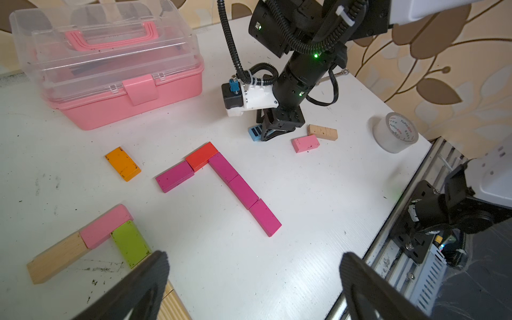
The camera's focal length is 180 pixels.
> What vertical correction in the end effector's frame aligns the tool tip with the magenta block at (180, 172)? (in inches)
down: 3.1
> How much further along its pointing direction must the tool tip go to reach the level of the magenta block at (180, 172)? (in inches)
8.6
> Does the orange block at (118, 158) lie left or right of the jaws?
left
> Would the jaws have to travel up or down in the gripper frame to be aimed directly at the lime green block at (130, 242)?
down
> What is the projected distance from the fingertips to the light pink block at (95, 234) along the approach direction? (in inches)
4.9
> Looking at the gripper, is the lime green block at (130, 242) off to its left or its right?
left
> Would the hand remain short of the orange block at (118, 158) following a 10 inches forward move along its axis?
No.
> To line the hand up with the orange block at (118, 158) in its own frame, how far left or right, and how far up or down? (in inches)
left: 9.5, down: 2.1
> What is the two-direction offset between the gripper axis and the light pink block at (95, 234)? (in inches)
left: 9.2, down: 4.7
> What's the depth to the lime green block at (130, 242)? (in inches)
10.4
